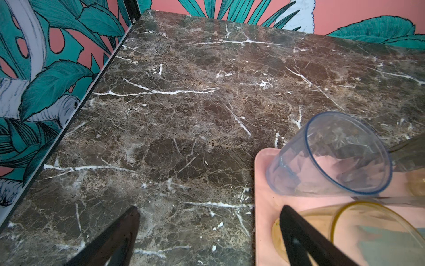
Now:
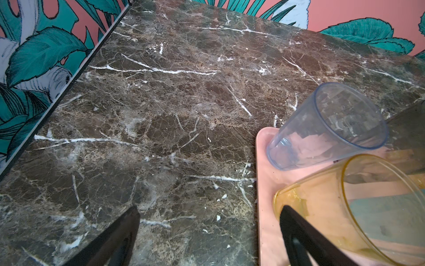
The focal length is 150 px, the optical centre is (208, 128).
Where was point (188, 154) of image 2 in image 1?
[184, 179]
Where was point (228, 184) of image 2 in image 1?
[225, 211]
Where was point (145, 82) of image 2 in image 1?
[144, 105]
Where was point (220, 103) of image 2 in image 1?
[218, 123]
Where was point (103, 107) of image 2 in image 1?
[105, 133]
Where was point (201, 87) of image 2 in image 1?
[199, 106]
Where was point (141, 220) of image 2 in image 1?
[138, 249]
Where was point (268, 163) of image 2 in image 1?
[267, 187]
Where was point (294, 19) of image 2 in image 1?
[298, 24]
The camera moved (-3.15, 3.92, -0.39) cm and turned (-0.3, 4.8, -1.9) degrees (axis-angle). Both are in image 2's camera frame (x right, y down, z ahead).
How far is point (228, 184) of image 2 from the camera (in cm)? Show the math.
Match in image 1: (225, 211)
Lens distortion: small, but non-square pixels can throw off triangulation
Depth by eye: about 25.4 cm
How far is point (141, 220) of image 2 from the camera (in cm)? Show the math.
Match in image 1: (138, 249)
Lens distortion: small, but non-square pixels can throw off triangulation
Depth by eye: about 21.7 cm
